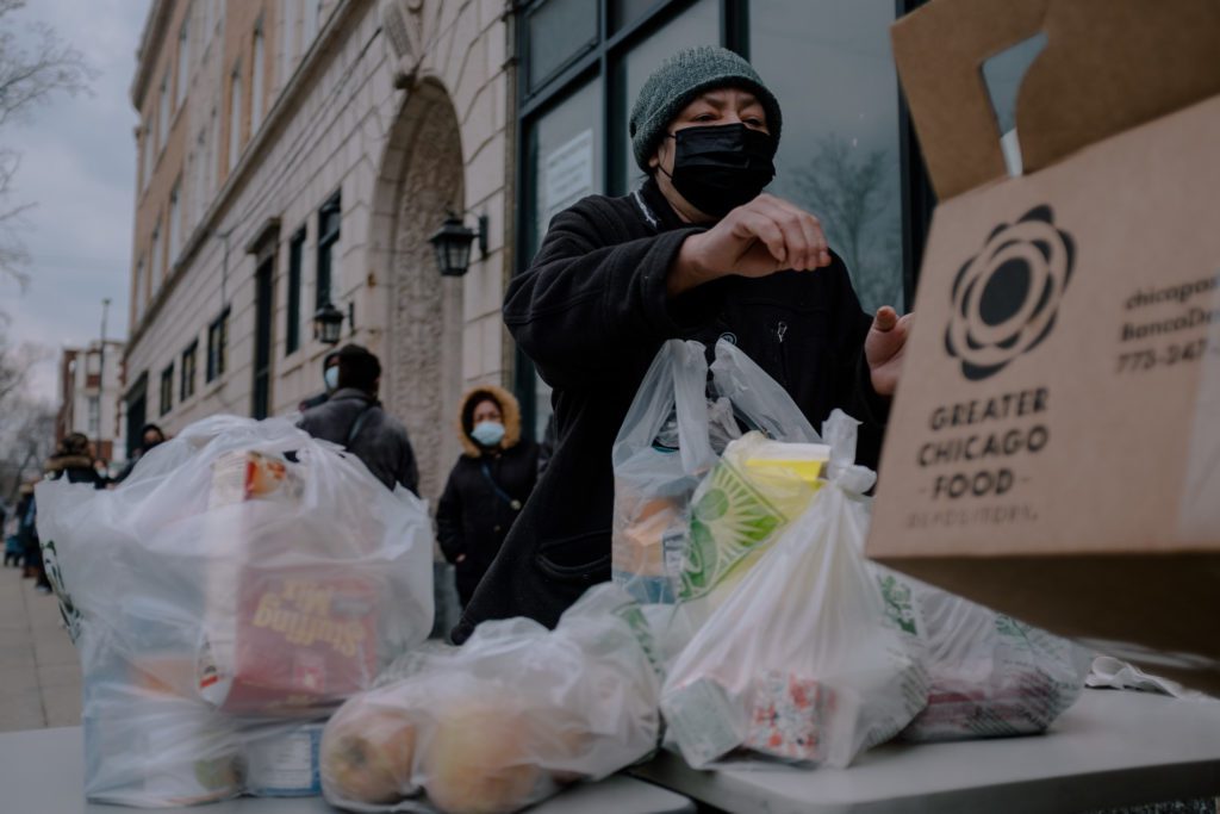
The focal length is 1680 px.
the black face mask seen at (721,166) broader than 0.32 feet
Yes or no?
yes
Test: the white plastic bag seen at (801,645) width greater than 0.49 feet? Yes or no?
yes
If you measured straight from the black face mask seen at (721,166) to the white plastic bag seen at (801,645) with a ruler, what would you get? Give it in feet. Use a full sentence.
Measured point to point, the black face mask seen at (721,166) and the white plastic bag seen at (801,645) are 3.1 feet apart.
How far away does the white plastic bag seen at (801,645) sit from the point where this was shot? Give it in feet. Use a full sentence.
The depth of the white plastic bag seen at (801,645) is 5.4 feet.
